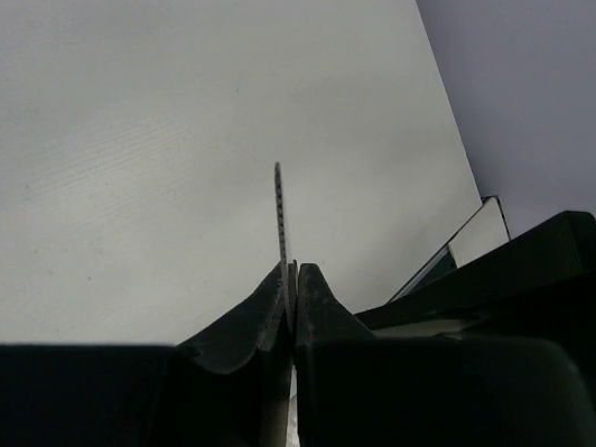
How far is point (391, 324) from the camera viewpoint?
17.7 cm

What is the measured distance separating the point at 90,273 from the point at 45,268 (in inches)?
1.13

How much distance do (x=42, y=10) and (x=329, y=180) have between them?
297mm

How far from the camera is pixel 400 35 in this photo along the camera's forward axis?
2.005 feet

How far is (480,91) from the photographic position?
689 mm

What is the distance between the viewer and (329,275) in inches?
18.64

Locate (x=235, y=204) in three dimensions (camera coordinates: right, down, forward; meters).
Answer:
(-0.056, -0.017, 0.403)

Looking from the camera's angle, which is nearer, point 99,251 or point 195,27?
point 99,251

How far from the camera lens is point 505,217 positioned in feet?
2.460

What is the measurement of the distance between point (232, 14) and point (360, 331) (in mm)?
410

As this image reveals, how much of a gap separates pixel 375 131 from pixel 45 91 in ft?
1.205

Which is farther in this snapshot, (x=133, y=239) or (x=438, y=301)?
(x=133, y=239)

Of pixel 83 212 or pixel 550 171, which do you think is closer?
pixel 83 212

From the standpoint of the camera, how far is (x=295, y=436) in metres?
0.062

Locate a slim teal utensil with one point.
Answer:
(280, 208)

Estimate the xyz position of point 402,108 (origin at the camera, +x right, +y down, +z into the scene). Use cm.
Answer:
(14.4, -15.8, 59.5)

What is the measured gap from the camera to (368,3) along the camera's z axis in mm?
568

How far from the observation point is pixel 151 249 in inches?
13.72
